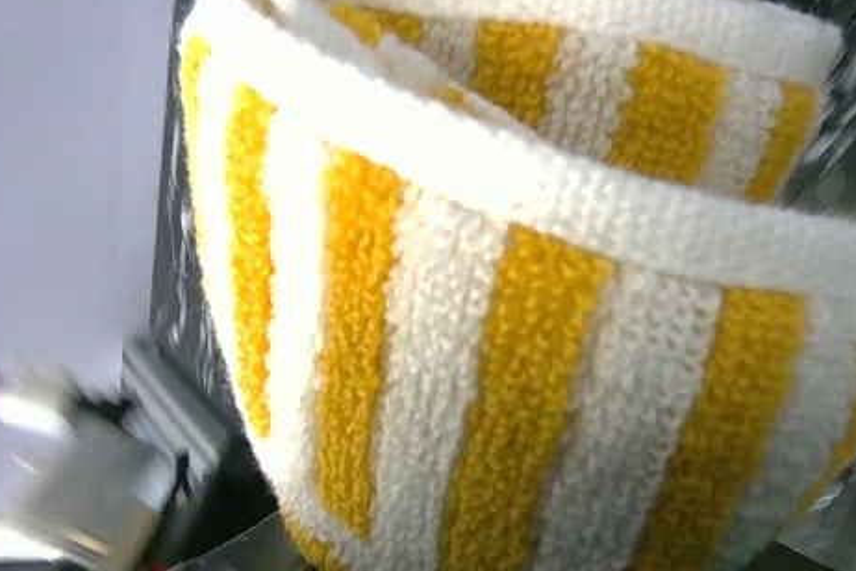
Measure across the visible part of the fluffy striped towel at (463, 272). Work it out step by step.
True span ≈ 7.4 cm
Edge pixels: (184, 28), (768, 540)
Span in pixels = sqrt((768 - 184)^2 + (540 - 28)^2) = 777 px
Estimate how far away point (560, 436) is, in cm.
6.2
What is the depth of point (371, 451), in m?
0.067
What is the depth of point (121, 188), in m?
0.631
